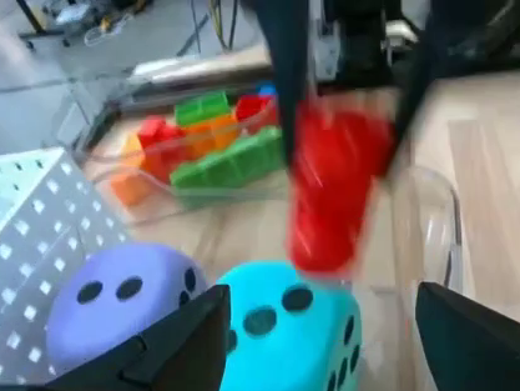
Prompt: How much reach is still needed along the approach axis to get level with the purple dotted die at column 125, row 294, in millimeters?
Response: 114 mm or so.

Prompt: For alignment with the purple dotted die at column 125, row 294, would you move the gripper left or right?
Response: That's left.

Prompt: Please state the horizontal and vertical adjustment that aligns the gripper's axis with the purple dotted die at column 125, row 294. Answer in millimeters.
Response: Move the gripper 108 mm left and 63 mm down.

